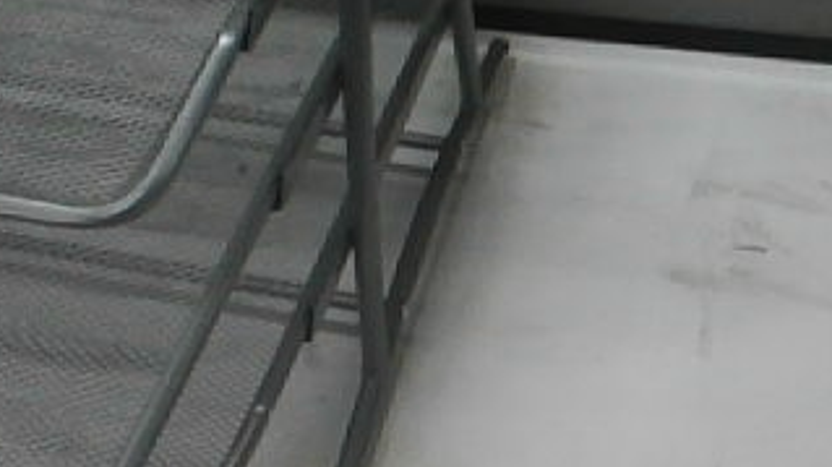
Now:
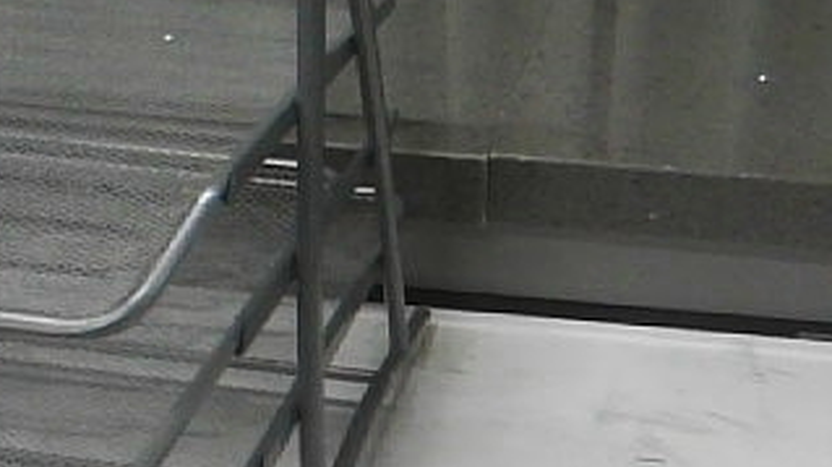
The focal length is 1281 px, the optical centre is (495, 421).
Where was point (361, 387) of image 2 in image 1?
[430, 156]
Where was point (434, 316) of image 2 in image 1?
[513, 48]
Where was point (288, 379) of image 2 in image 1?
[340, 187]
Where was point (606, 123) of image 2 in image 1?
out of view
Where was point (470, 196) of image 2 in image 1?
out of view
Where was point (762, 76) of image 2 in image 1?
out of view
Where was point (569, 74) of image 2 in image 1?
out of view
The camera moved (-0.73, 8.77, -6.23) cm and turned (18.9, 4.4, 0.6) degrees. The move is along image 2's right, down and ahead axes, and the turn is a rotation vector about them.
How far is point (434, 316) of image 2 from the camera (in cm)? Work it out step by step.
Match in image 1: (513, 48)
Lens distortion: small
With the camera's turn undone = (513, 48) rotated by (-18.9, -4.4, -0.6) degrees = (413, 481)
Shift in y = 481 - 316 = 165 px
Pixels from centre = 481 - 421 = 60 px
Depth = (focal length * move down - pixels from centre * move ahead) / shift = (1281 * 8.77 - 60 * (-6.23)) / 165 = (11234.37 - (-373.8)) / 165 = 11608.17 / 165 = 70.4 cm
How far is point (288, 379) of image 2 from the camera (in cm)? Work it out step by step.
Match in image 1: (340, 187)
Lens distortion: small
With the camera's turn undone = (340, 187) rotated by (-18.9, -4.4, -0.6) degrees = (239, 616)
Shift in y = 616 - 379 = 237 px
Pixels from centre = 616 - 421 = 195 px
Depth = (focal length * move down - pixels from centre * move ahead) / shift = (1281 * 8.77 - 195 * (-6.23)) / 237 = (11234.37 - (-1214.85)) / 237 = 12449.22 / 237 = 52.5 cm
